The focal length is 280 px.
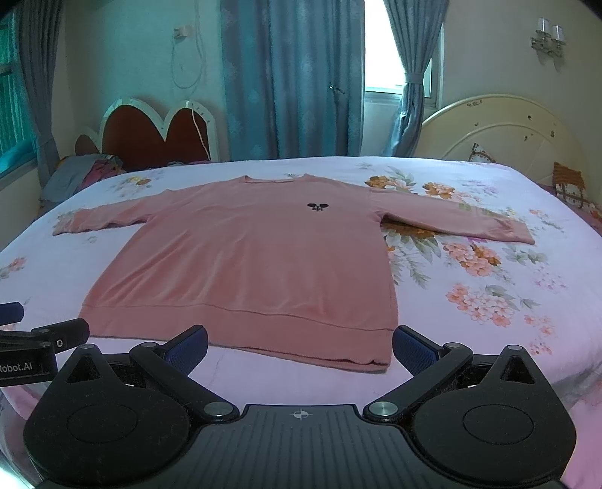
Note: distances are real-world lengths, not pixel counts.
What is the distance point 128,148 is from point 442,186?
6.726 ft

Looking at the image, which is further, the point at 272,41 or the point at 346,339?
the point at 272,41

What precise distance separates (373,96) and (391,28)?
0.47m

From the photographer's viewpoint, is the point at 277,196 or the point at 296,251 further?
the point at 277,196

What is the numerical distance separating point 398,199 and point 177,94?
1.70 metres

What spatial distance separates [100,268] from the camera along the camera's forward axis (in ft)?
1.39

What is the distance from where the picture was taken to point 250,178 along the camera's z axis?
2.474 ft

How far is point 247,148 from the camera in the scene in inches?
64.50

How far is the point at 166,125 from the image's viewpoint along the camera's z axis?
160.7 cm

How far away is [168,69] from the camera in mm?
1417

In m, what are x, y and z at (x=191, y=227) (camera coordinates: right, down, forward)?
(-0.216, -0.066, 0.529)

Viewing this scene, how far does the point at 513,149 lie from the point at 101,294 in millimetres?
2197

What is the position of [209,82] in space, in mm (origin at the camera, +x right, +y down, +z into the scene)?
(-588, -1147, 1479)

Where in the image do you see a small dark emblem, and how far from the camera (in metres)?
(318, 206), 0.594 metres

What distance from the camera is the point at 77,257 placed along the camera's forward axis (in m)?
0.46

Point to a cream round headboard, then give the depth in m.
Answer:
(507,131), 1.340 m

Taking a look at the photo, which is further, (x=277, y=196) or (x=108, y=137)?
(x=108, y=137)

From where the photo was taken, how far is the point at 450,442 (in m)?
0.04

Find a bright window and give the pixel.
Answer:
(383, 56)

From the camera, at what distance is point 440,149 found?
5.008 ft
